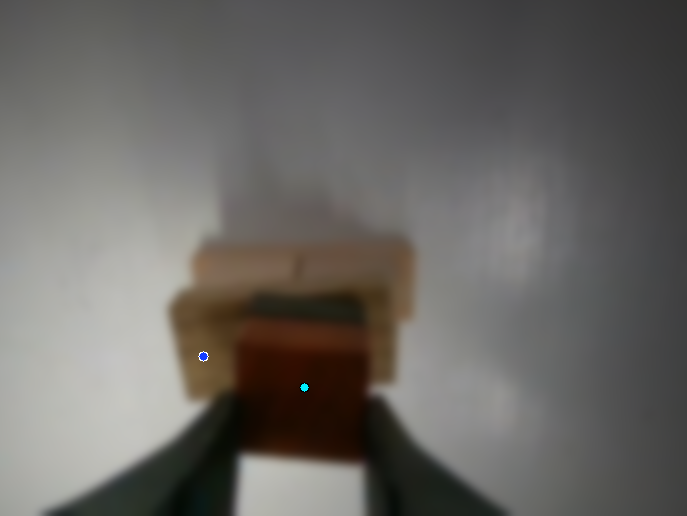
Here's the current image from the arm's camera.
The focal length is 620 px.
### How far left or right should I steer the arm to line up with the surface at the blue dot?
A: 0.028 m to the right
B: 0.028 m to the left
B

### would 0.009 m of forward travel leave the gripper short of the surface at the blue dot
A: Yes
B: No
A

